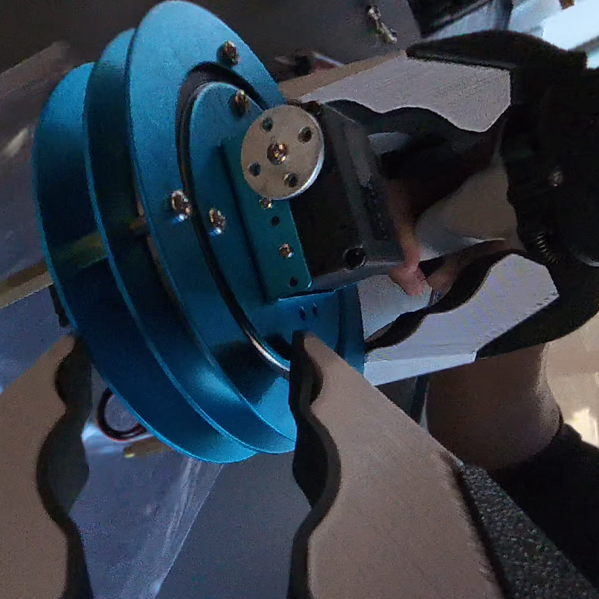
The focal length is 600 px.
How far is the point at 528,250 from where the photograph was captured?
0.250m

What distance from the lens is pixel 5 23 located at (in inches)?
8.64

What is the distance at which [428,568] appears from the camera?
0.075m

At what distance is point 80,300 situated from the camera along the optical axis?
0.122 m

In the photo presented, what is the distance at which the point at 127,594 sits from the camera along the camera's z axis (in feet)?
0.641

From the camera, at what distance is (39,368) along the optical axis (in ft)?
0.354
